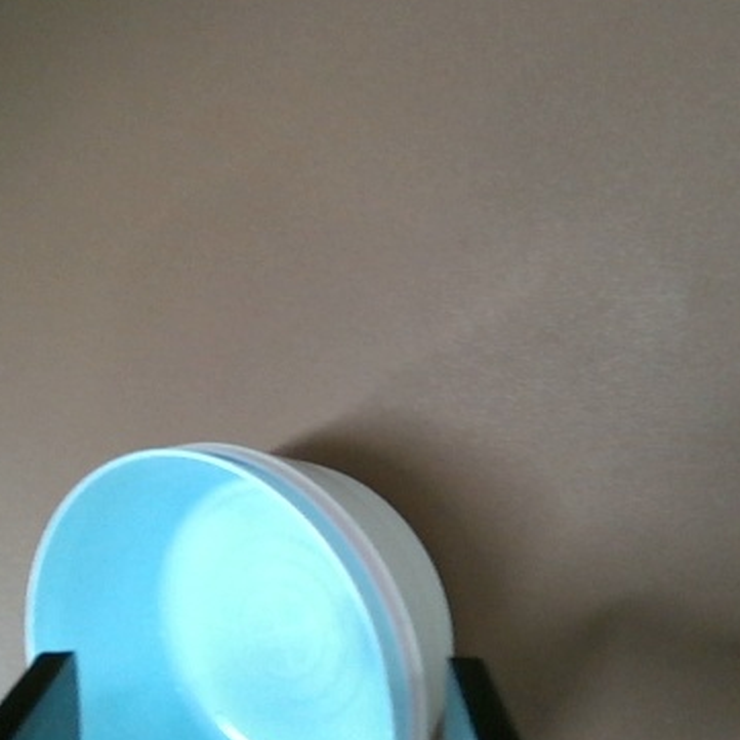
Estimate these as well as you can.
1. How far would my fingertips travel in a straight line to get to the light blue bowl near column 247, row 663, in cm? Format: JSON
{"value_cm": 9.1}
